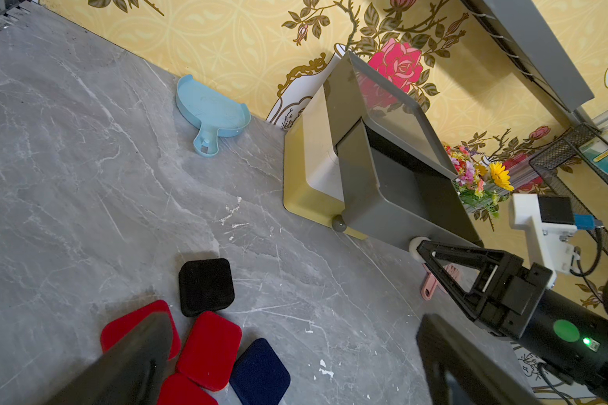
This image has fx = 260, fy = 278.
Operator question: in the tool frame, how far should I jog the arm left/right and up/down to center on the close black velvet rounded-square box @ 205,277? Move the gripper 3.9 in left and 5.9 in down.
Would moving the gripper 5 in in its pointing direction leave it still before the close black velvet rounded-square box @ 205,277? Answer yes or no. Yes
